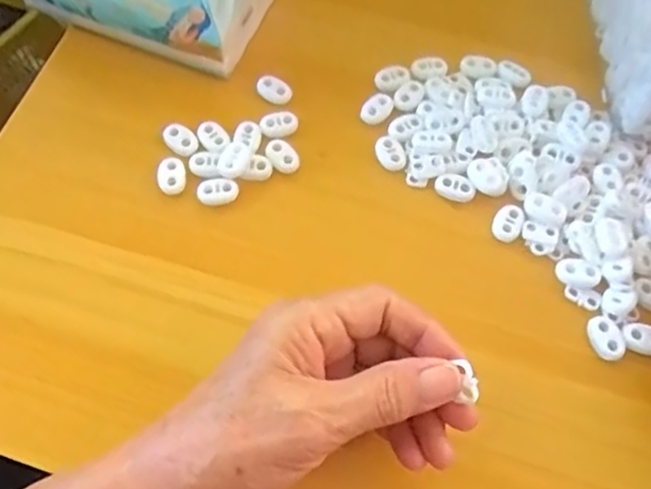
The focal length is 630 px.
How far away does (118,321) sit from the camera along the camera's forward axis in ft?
1.006

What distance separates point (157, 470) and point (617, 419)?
215 millimetres

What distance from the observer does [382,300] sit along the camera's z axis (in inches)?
10.21

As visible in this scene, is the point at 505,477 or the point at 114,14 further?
the point at 114,14

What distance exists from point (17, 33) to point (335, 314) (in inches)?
26.49

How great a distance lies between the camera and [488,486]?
289 mm

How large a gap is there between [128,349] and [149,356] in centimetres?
1.0

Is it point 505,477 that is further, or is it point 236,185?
point 236,185

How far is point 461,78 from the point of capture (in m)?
0.392

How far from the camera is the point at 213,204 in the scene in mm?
344

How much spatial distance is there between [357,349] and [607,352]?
0.136 meters

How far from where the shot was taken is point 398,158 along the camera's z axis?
1.186ft

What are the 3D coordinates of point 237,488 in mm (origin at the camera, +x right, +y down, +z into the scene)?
(-32, 89, 228)

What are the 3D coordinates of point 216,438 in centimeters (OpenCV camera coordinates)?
(-4.0, 7.1, 22.8)

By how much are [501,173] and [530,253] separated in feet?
0.153

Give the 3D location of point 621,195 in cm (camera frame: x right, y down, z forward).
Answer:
(16.1, -2.7, 35.1)

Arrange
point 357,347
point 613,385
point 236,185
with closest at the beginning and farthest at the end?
point 357,347
point 613,385
point 236,185

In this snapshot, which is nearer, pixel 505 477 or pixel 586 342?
pixel 505 477

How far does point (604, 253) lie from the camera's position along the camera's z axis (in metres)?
0.338

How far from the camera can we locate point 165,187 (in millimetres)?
342

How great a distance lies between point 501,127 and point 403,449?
197mm

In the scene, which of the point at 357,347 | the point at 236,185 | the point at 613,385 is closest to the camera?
the point at 357,347

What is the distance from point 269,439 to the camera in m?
0.225
